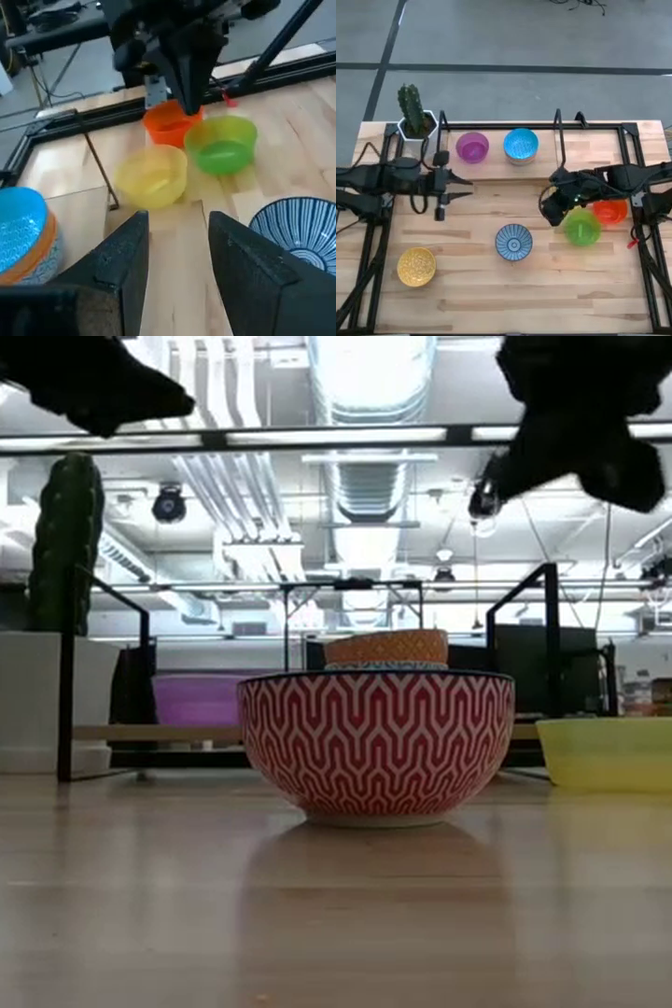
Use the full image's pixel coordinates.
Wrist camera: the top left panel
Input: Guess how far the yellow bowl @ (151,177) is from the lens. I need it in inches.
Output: Looks like 20.8 inches.
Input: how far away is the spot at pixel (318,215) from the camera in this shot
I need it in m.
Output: The depth is 0.351 meters.
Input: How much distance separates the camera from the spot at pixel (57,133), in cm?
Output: 70.8 centimeters.
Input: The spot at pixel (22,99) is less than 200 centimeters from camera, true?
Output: no
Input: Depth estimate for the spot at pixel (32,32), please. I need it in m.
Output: That's 1.019 meters.
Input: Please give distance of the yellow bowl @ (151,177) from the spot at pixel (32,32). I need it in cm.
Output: That's roughly 81.9 centimeters.
